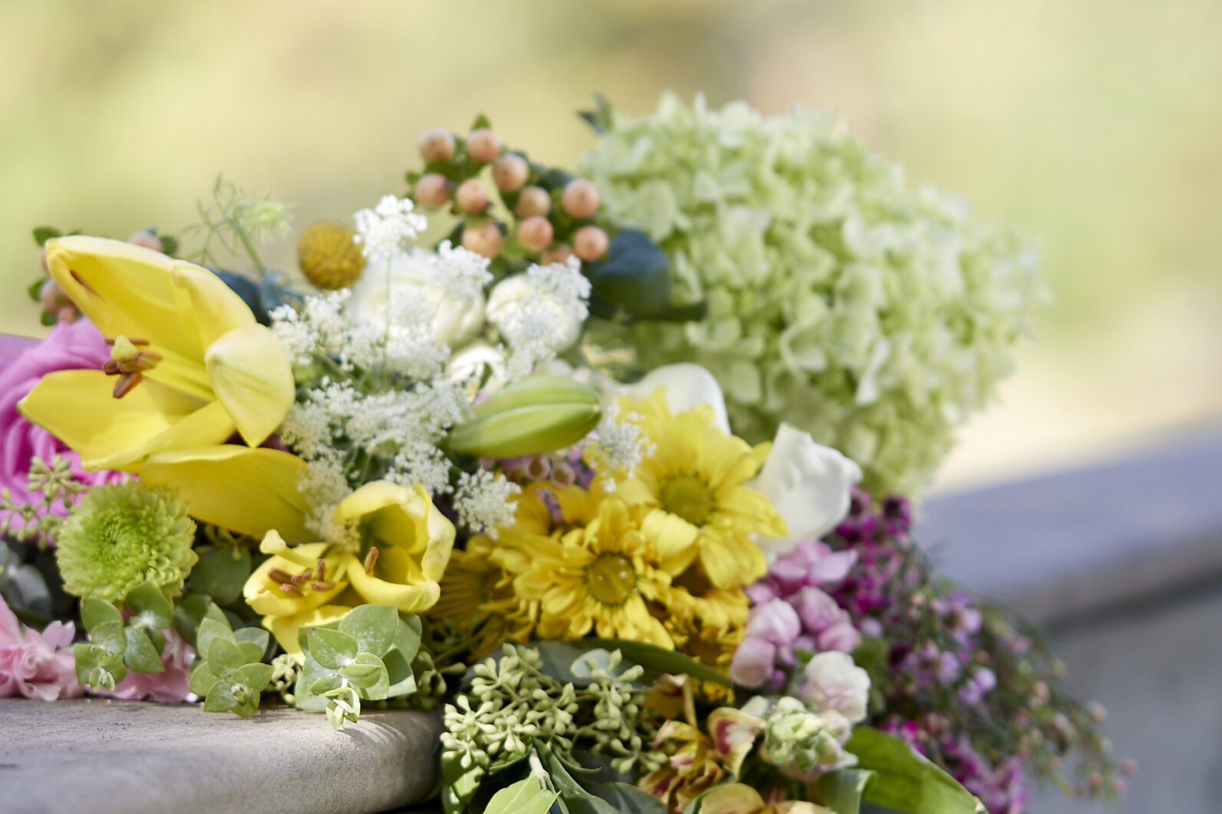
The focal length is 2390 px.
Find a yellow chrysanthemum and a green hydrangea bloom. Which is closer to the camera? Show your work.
Yellow chrysanthemum: at (699, 494), depth ~ 63.9 cm
Green hydrangea bloom: at (819, 278), depth ~ 74.4 cm
Comparison: 63.9 < 74.4
Closer to the camera: yellow chrysanthemum
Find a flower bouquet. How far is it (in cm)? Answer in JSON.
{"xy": [493, 568], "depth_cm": 64.0}
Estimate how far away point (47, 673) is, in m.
0.636
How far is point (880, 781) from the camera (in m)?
0.628
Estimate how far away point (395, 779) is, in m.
0.607
